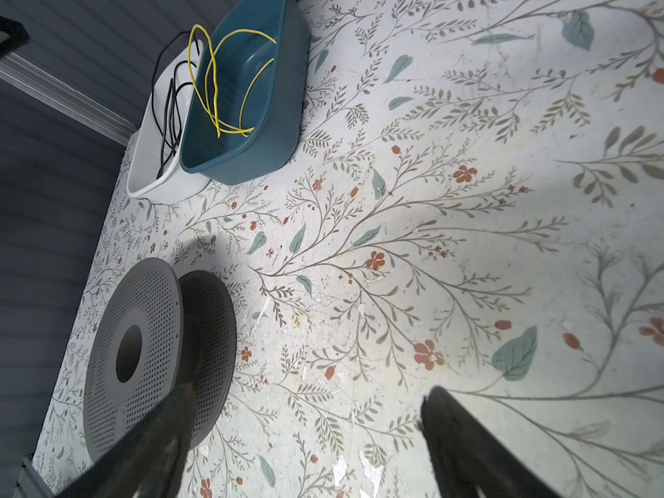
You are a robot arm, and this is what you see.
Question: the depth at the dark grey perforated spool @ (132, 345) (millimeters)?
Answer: It's roughly 301 millimeters from the lens.

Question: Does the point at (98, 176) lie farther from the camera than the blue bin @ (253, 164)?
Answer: yes

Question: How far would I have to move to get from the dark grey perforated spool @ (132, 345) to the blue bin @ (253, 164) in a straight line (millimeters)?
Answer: Close to 236 millimeters.

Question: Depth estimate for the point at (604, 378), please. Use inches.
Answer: The camera is 6.1 inches from the point at (604, 378).

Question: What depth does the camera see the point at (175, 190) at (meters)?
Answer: It's roughly 0.399 meters from the lens.

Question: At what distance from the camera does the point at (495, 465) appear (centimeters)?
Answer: I'd estimate 6.5 centimeters.

